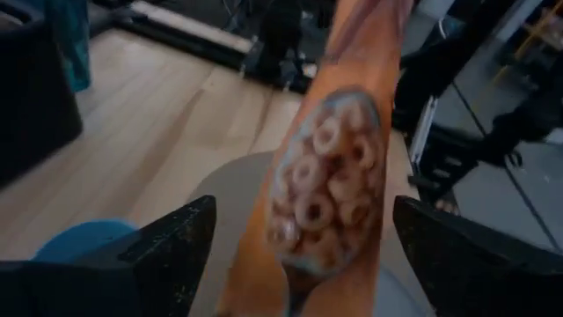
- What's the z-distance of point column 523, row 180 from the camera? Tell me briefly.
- The depth is 2521 mm.
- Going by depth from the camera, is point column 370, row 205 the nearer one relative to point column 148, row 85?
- Yes
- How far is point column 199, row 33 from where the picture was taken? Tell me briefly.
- Around 741 mm.
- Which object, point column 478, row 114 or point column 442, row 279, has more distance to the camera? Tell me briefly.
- The farther one is point column 478, row 114.
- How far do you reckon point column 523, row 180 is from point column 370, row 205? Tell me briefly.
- I'd say 3231 mm.
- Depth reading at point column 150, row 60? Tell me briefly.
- Its depth is about 603 mm.
